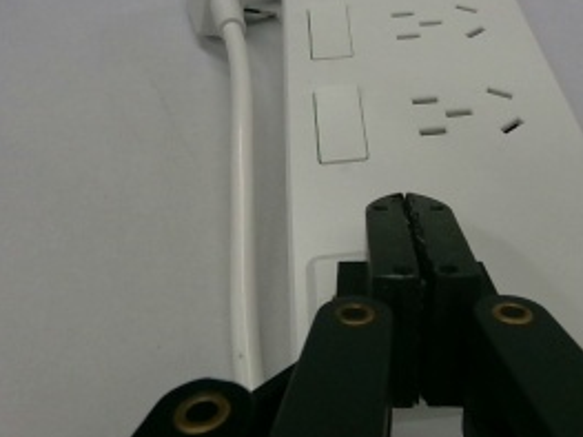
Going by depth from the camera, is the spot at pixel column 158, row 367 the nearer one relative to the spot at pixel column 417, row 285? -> No.
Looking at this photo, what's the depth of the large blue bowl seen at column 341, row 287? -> No large blue bowl in this image.
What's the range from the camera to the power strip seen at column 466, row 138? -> Around 129 millimeters.
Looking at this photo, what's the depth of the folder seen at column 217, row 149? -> Not found.
